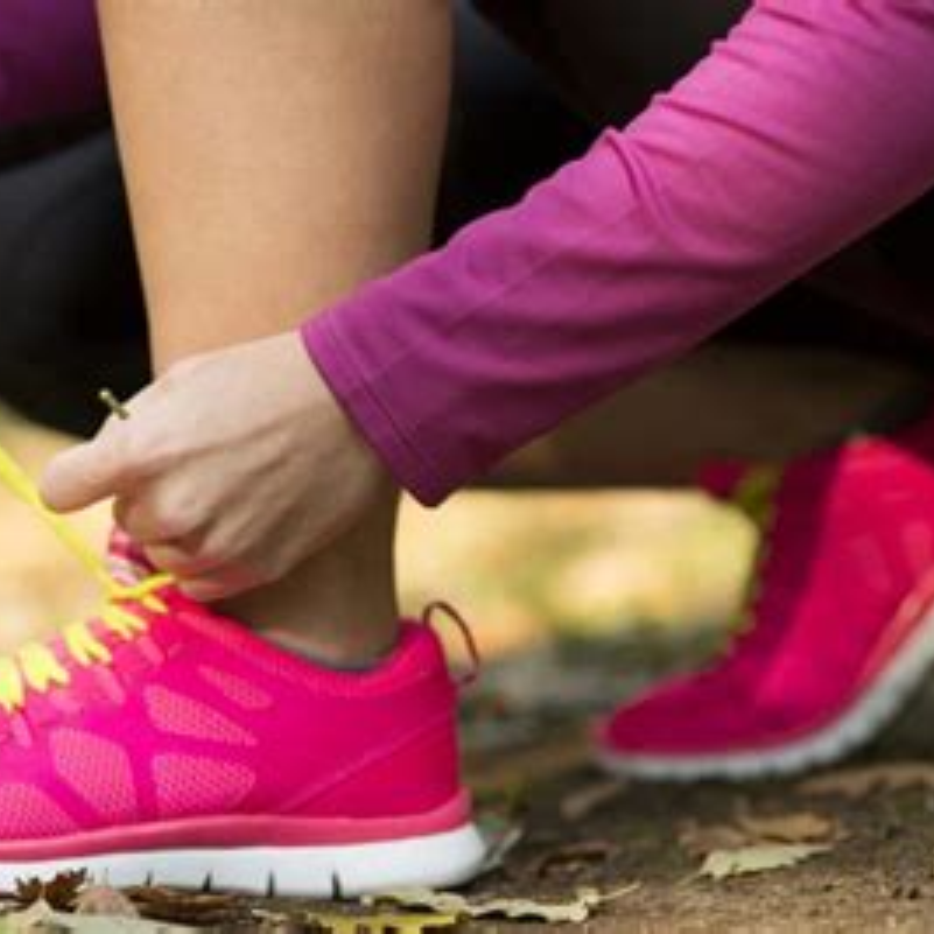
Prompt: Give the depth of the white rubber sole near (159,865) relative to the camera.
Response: 1.39 metres.

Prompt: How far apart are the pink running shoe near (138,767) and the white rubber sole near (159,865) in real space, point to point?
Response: 0.04 metres.

